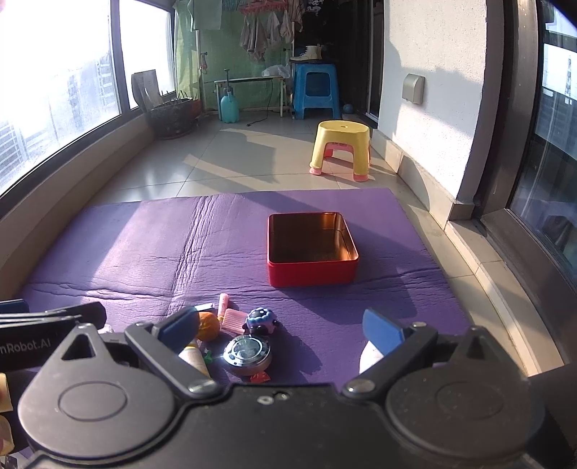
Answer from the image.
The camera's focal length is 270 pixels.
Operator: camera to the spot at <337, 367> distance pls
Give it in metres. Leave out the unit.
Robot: 0.410
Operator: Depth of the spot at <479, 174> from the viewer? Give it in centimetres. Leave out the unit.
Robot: 60.9
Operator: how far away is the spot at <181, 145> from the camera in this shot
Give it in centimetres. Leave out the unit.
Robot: 144.9
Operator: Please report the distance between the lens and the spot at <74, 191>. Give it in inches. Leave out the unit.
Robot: 34.9
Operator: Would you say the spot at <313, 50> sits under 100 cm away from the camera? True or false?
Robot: False
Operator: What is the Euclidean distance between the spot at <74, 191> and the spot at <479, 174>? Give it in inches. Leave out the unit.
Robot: 59.3
